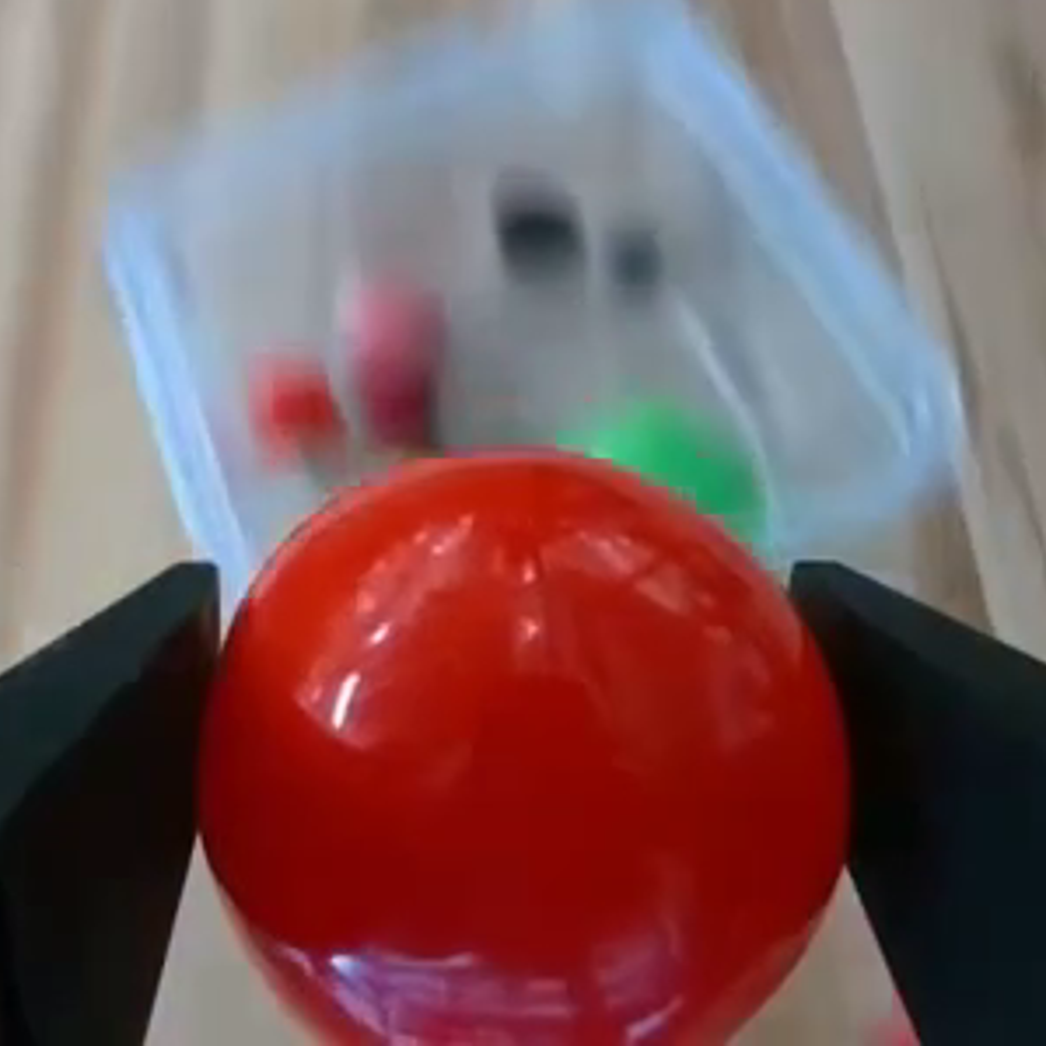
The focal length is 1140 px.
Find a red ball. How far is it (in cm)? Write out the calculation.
Position in the image: (529, 788)
Edges: (204, 746), (841, 746)
Size in pixels = 841 - 204 = 637 px
Real size ≈ 5.0 cm
Depth = focal length · real size / size in pixels = 1140 · 5.0 / 637 = 8.9 cm
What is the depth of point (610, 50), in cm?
39.8
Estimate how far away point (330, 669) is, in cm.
8.5
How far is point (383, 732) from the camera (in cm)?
8.3
